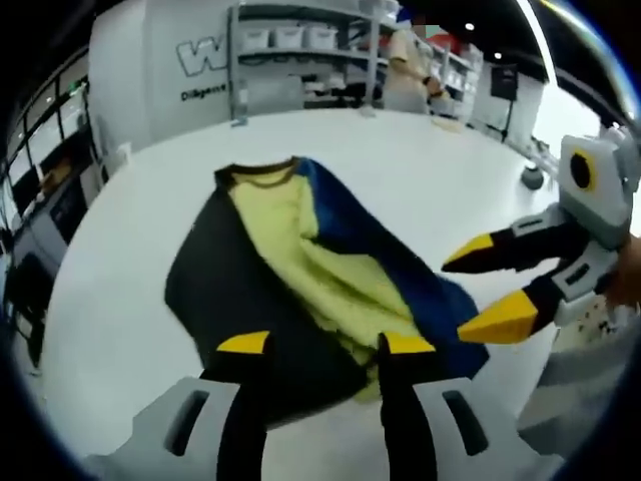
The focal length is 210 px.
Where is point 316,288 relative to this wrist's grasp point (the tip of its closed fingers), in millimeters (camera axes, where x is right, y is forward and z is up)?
(-4, 54, 11)

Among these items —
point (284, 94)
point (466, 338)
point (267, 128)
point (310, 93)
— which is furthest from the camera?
point (310, 93)

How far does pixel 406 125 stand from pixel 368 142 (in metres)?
0.448

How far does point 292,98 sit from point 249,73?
3.251ft

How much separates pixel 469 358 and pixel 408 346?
4.72 inches

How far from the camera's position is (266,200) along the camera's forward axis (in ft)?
1.003

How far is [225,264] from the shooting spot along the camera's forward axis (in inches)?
8.13

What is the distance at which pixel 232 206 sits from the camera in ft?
0.886

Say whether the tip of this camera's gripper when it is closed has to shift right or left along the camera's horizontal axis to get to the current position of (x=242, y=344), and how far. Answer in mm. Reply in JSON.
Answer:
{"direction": "left", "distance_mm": 36}

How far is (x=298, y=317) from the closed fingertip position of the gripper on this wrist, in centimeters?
4.9

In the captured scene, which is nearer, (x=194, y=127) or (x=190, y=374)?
(x=190, y=374)

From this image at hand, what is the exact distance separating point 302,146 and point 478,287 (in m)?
0.481

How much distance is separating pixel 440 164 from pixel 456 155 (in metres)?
0.189

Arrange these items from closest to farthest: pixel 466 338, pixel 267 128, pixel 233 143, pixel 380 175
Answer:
pixel 466 338 < pixel 380 175 < pixel 233 143 < pixel 267 128

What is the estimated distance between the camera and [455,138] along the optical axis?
2.679 ft

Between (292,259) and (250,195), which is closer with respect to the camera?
(292,259)

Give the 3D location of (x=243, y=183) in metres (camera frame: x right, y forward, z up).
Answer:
(-0.131, 0.317, 0.092)

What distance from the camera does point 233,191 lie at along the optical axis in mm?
298

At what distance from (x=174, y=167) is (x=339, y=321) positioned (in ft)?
1.796

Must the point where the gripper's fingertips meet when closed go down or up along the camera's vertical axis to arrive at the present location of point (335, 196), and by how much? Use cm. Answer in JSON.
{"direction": "up", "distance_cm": 10.6}

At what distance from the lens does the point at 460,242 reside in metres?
0.272

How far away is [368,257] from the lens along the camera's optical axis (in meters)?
0.207

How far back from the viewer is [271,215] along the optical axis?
278mm

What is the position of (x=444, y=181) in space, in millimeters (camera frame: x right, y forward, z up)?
(267, 414, 134)

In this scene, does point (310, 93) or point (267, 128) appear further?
point (310, 93)

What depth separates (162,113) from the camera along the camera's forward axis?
152.7 cm

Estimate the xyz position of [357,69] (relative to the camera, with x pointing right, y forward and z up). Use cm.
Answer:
(45.3, 229.0, 244.3)
